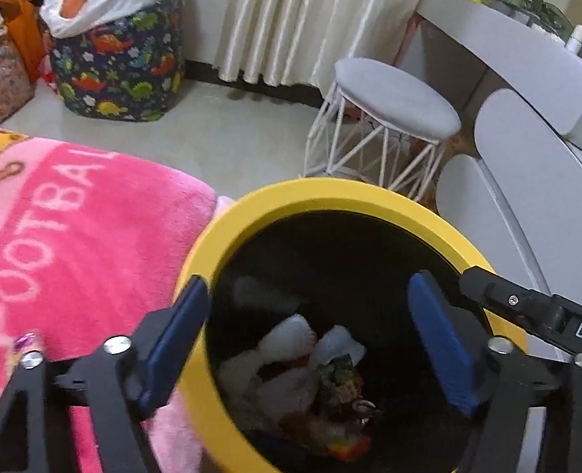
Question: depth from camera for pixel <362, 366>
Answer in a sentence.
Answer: In camera coordinates, pixel <362, 366> has a depth of 39.3 cm.

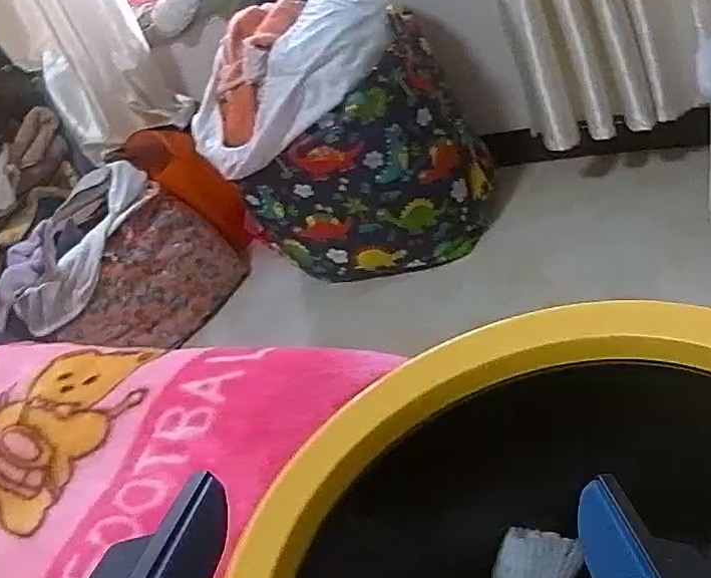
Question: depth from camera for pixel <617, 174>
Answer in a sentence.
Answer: In camera coordinates, pixel <617, 174> has a depth of 130.7 cm.

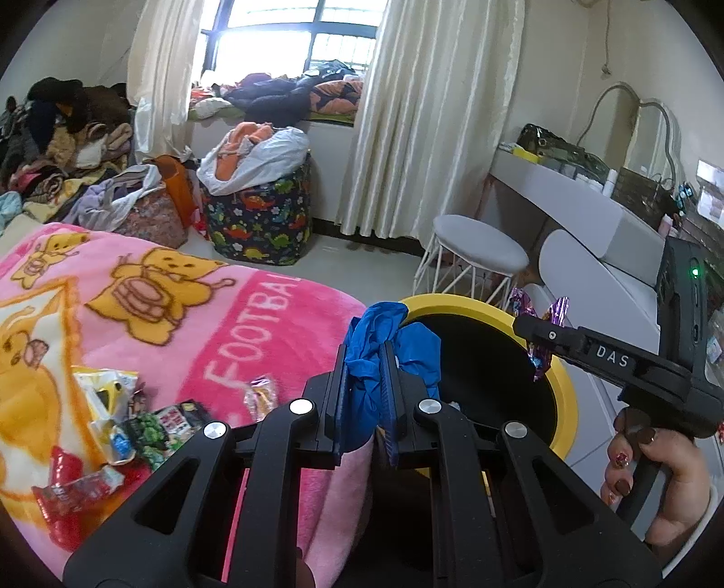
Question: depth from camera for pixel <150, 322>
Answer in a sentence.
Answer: In camera coordinates, pixel <150, 322> has a depth of 26.4 cm.

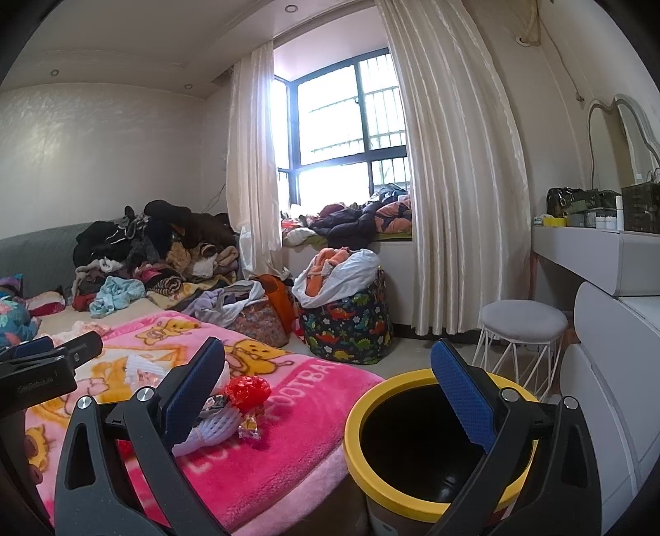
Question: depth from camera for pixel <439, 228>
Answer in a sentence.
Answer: In camera coordinates, pixel <439, 228> has a depth of 123.4 cm.

